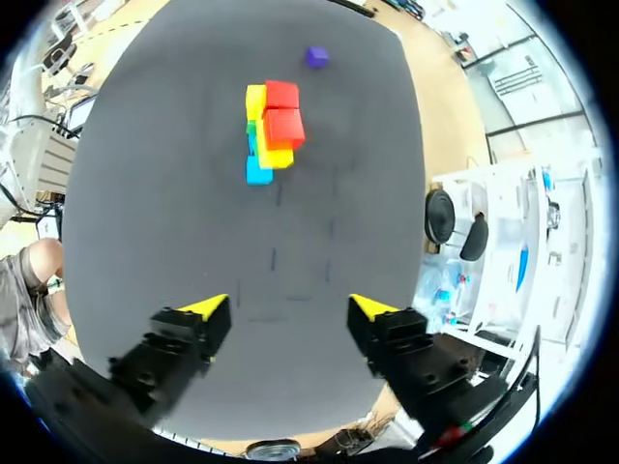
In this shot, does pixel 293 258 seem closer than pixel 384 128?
Yes

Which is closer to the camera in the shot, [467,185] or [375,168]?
[375,168]

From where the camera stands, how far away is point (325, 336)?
0.297 meters

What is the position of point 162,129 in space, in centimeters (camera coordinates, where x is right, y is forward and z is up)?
(-19.6, 22.6, 14.1)

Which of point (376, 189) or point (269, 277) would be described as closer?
point (269, 277)

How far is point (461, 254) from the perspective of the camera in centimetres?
78.8

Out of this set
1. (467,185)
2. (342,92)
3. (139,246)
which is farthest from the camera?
(467,185)

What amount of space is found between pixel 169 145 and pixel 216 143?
70mm

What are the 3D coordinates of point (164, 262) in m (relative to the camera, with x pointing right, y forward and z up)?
(-0.180, 0.233, -0.050)

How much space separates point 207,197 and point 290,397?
37.7cm

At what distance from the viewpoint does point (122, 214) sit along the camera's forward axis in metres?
0.212

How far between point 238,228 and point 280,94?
6.79 inches

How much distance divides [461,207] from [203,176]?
5.077 feet

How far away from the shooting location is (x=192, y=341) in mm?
63

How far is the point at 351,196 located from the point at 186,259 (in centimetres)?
25.5

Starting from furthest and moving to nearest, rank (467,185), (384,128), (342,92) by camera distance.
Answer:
1. (467,185)
2. (384,128)
3. (342,92)

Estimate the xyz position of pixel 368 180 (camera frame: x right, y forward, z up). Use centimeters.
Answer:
(11.4, 31.2, 7.4)

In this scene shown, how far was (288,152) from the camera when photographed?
18.8 centimetres

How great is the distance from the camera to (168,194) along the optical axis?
23.4cm

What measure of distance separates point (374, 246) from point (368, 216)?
0.051 metres

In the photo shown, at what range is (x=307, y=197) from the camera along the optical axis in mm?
285

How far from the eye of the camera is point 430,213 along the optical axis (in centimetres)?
86.9

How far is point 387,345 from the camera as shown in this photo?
64 millimetres
